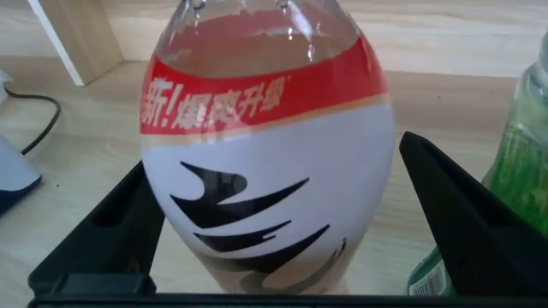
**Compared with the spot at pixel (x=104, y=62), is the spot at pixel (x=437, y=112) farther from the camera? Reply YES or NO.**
NO.

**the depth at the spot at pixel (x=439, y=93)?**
Around 333 millimetres.

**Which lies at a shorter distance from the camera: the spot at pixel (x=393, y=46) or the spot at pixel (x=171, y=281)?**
Pretty sure it's the spot at pixel (x=171, y=281).

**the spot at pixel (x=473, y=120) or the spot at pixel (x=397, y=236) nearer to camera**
The spot at pixel (x=397, y=236), by the look of it.

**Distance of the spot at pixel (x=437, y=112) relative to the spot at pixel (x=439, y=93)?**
About 41 millimetres.

